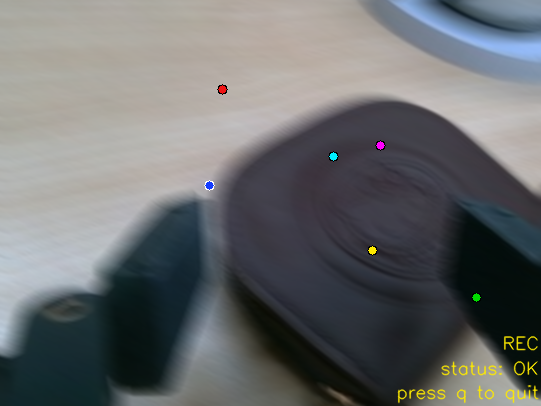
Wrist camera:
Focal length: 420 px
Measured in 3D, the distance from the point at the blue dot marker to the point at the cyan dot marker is 50 mm.
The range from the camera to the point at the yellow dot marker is 123 mm.
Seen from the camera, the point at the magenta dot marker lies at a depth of 150 mm.
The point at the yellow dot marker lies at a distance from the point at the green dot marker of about 39 mm.
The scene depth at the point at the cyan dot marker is 143 mm.
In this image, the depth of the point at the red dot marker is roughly 200 mm.
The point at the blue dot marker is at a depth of 163 mm.
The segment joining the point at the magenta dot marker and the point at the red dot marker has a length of 87 mm.
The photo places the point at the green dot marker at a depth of 87 mm.
